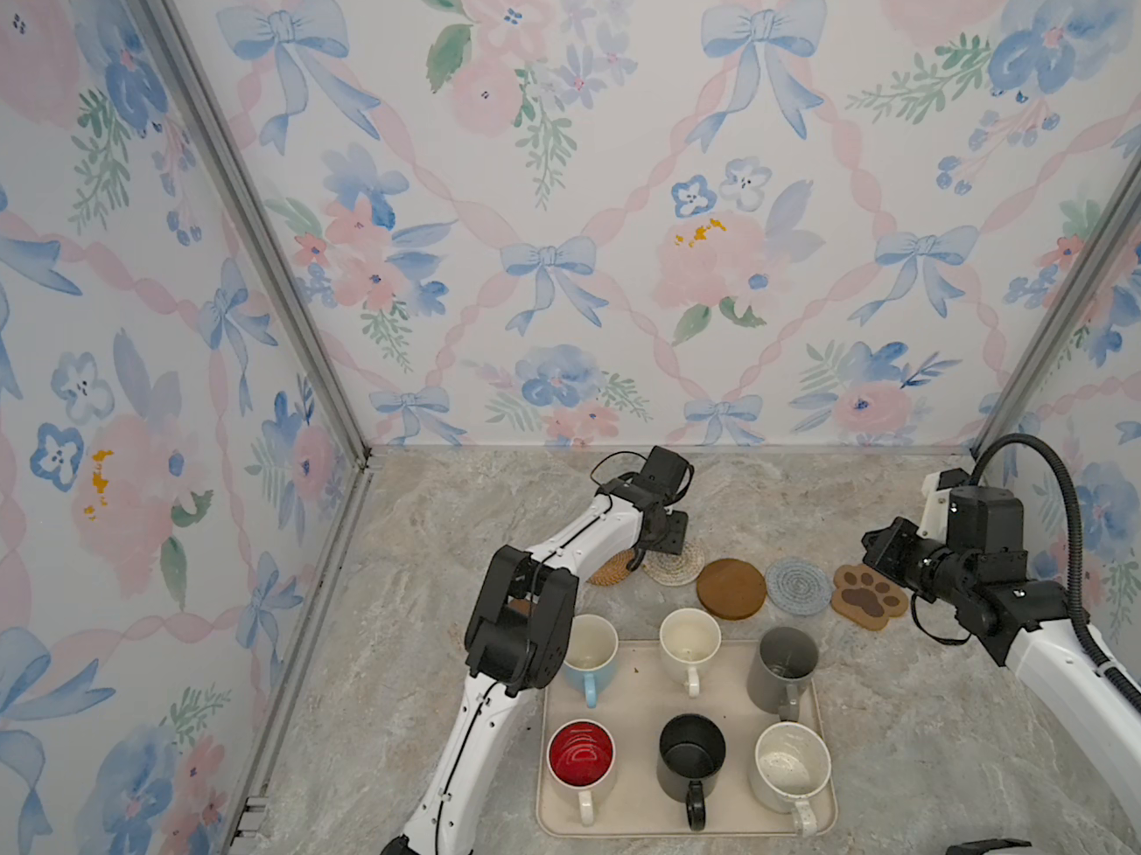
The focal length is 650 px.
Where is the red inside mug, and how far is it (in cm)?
(581, 752), 84.9 cm
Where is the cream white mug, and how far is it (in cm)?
(689, 636), 92.8 cm
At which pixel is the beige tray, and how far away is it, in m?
(633, 807), 0.833 m
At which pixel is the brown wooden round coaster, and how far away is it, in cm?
(731, 588), 104.2 cm
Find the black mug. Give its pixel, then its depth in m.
(689, 757), 0.860 m
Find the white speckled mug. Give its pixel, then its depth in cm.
(791, 763), 85.2 cm
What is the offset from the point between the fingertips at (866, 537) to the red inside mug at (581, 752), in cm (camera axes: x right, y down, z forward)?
-36.7, 28.0, 0.9
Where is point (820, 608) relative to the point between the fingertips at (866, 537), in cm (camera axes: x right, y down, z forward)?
-0.9, 11.5, 17.7
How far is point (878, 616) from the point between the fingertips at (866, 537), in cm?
22.0
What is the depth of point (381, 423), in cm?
122.3
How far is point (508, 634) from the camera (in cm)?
67.0
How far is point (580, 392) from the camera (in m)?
1.17
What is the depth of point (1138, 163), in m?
0.85
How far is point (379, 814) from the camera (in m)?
0.83
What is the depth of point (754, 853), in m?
0.80
